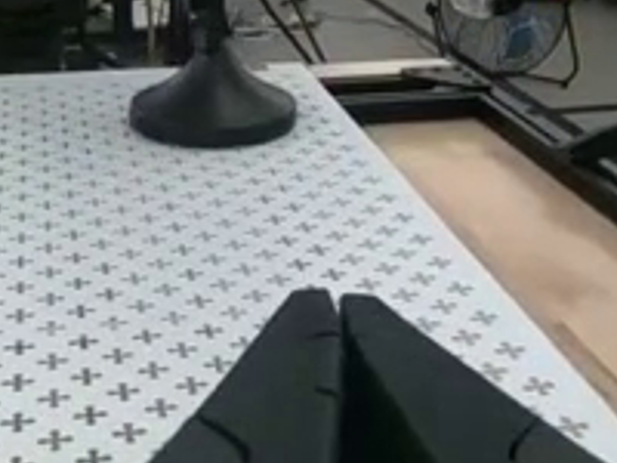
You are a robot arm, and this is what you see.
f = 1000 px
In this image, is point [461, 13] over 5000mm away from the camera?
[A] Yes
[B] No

B

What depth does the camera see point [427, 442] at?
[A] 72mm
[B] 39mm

A

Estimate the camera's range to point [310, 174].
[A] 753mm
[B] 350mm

B

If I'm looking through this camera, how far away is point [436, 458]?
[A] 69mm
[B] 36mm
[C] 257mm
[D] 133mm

A

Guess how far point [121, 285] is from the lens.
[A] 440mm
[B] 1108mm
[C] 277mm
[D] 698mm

C

